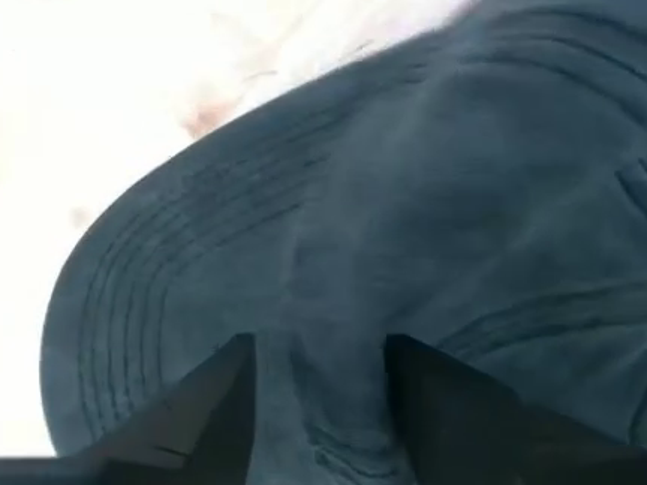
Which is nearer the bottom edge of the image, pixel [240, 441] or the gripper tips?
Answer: pixel [240, 441]
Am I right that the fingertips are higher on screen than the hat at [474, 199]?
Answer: no
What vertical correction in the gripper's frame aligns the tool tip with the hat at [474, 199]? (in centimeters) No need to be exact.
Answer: up 3cm
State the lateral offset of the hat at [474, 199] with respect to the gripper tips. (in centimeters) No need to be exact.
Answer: right 4cm
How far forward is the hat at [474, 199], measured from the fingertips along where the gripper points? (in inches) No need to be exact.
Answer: 1in
